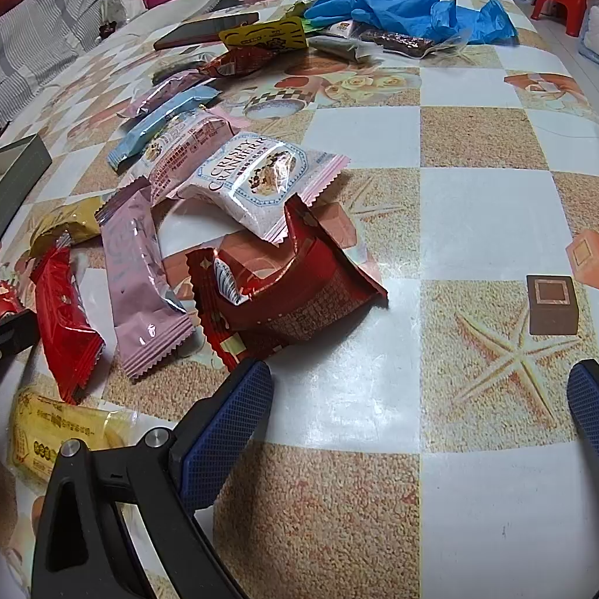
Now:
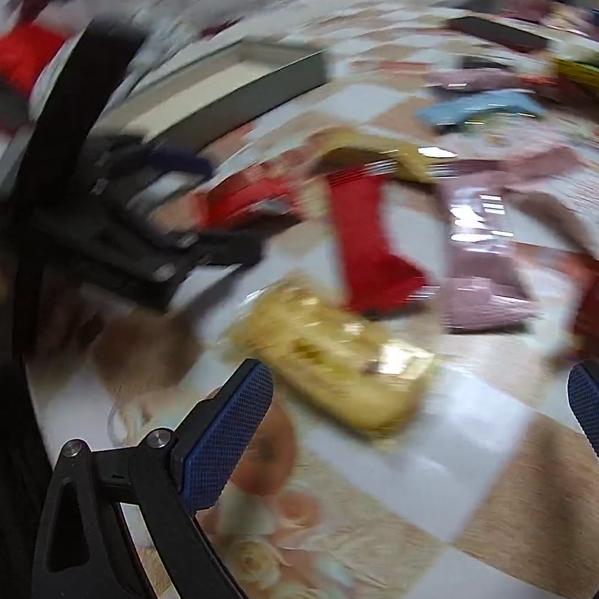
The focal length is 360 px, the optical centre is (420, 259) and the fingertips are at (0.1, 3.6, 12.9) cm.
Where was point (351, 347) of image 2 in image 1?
[62, 434]
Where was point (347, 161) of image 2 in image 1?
[45, 248]
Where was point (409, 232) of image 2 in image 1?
[91, 294]
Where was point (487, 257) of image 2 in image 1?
[134, 290]
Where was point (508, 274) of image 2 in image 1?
[155, 297]
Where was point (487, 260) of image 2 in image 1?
[135, 293]
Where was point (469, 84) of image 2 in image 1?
[152, 102]
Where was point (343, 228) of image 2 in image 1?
[41, 318]
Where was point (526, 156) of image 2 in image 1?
[170, 156]
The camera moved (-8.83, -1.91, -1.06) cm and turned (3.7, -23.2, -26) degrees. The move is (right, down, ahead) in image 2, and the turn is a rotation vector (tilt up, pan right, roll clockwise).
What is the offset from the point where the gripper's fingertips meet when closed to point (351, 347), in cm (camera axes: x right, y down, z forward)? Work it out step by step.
Same point in image 1: (62, 434)
Lens distortion: too large to triangulate
Estimated depth ≈ 12.8 cm
Right of the camera ≈ -2.6 cm
Down from the camera ≈ 3.3 cm
Offset = (right, down, depth) − fingertips = (-2.6, 3.3, 12.8) − (0.1, 3.6, 12.9) = (-2.7, -0.3, -0.1) cm
If I closed now, would that point be between the fingertips? maybe
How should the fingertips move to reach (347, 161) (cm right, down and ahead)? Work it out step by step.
Same point in image 1: (45, 248)
Lens distortion: too large to triangulate
Estimated depth ≈ 21.3 cm
Right of the camera ≈ -4.5 cm
Down from the camera ≈ -6.0 cm
Offset = (right, down, depth) − fingertips = (-4.5, -6.0, 21.3) − (0.1, 3.6, 12.9) = (-4.6, -9.6, 8.4) cm
If I closed now, would that point be between the fingertips? no
